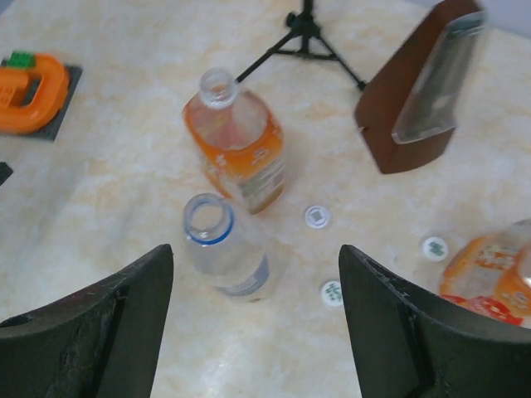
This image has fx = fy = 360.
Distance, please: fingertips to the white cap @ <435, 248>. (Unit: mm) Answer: about 338 mm
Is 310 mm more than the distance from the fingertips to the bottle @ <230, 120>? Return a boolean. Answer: true
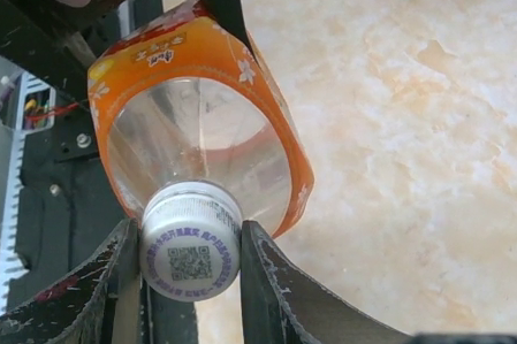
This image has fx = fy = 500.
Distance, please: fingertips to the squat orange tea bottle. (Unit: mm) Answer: about 32 mm
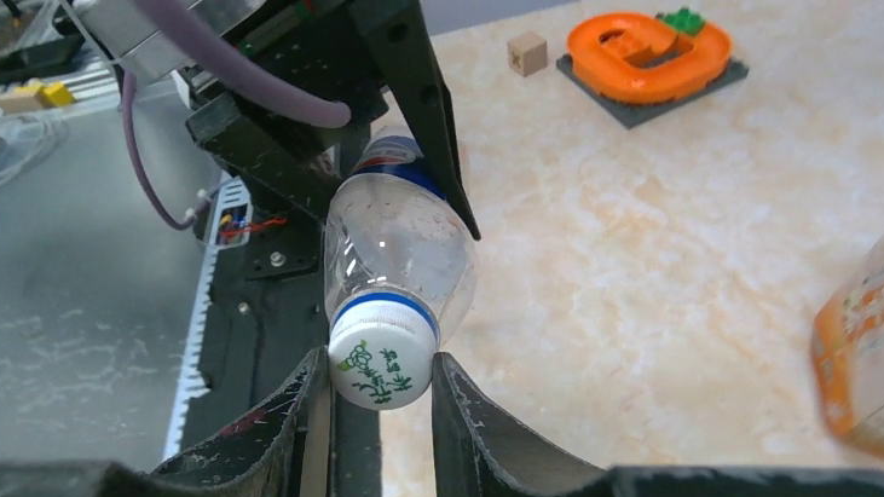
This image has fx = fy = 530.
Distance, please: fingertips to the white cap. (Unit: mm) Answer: about 15 mm
